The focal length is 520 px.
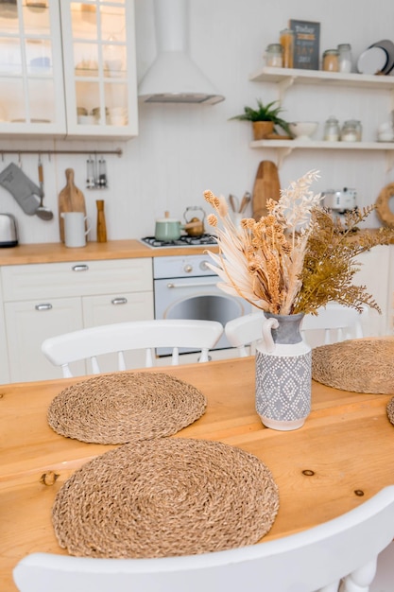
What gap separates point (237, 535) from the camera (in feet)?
2.19

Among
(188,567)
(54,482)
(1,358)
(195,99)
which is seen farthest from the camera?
(195,99)

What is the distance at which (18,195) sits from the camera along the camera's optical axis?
2.94 m

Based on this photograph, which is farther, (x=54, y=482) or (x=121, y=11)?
(x=121, y=11)

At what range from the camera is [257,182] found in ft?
11.0

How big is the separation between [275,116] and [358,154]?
754 millimetres

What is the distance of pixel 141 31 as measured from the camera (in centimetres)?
300

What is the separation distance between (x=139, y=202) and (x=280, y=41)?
4.30 feet

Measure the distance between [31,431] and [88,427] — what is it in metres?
0.11

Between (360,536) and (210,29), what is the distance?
3222 millimetres

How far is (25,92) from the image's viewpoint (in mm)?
2586

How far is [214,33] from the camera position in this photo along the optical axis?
3166 mm

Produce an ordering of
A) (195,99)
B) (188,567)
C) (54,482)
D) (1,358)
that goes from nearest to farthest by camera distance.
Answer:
(188,567)
(54,482)
(1,358)
(195,99)

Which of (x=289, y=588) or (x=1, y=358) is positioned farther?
(x=1, y=358)

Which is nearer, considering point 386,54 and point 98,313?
point 98,313

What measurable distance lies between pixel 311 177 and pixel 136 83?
7.11 ft

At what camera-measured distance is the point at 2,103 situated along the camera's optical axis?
102 inches

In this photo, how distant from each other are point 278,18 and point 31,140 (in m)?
1.72

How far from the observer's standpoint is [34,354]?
101 inches

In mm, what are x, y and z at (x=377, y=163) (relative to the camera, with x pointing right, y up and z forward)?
(1273, 937, 3660)

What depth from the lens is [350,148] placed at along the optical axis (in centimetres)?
347

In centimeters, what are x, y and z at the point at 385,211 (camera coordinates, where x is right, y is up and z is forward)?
(129, 58, 356)

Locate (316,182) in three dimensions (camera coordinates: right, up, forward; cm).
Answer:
(80, 75, 345)
